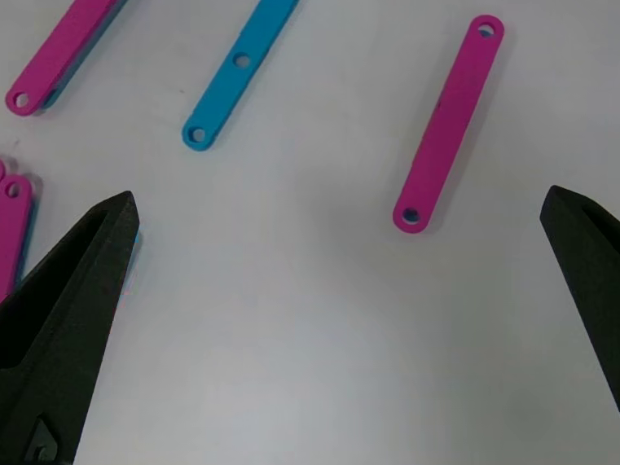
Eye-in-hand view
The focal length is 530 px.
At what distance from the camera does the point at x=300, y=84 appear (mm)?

approx. 309 millimeters

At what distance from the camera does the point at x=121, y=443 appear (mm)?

approx. 292 millimeters

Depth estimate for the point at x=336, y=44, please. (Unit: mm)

approx. 310 millimeters

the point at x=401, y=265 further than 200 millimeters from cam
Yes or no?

yes

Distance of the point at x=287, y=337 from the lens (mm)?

approx. 293 millimeters

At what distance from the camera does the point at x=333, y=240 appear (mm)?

approx. 298 millimeters

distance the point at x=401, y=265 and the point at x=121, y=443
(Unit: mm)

approx. 183 millimeters

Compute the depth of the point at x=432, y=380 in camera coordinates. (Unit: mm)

approx. 286 millimeters

